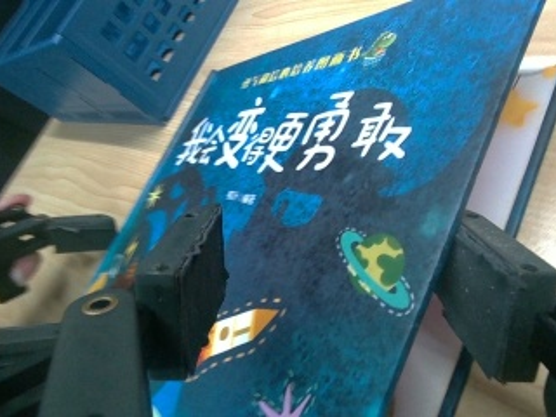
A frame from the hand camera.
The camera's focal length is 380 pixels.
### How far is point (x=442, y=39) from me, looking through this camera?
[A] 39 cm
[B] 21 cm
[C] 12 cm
C

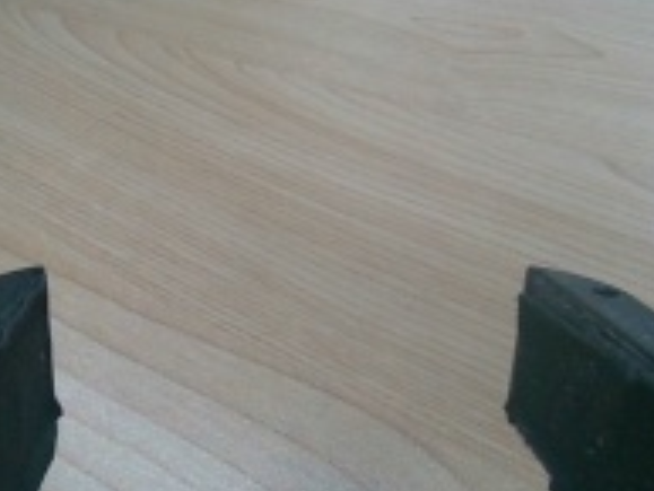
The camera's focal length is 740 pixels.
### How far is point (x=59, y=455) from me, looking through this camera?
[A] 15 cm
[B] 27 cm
A

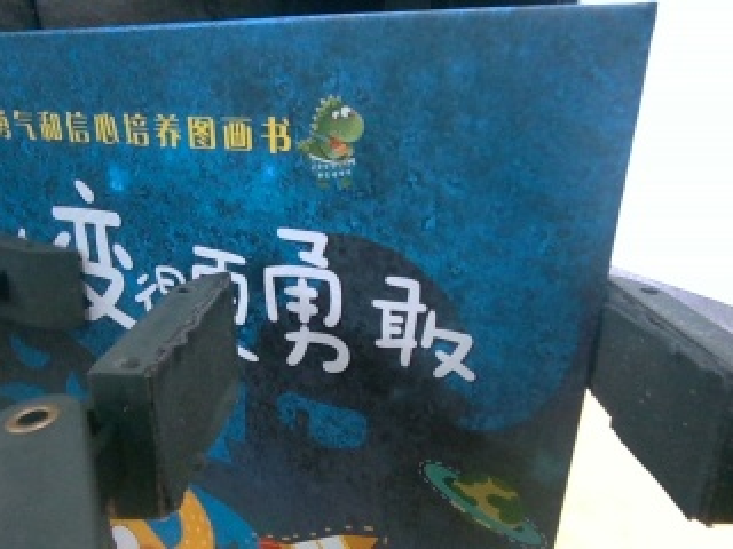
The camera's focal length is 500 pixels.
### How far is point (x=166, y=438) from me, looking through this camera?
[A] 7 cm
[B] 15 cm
A

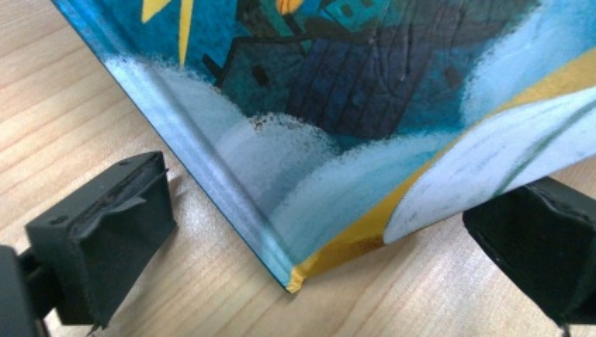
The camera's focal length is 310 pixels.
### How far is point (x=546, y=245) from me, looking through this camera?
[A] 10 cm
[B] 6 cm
B

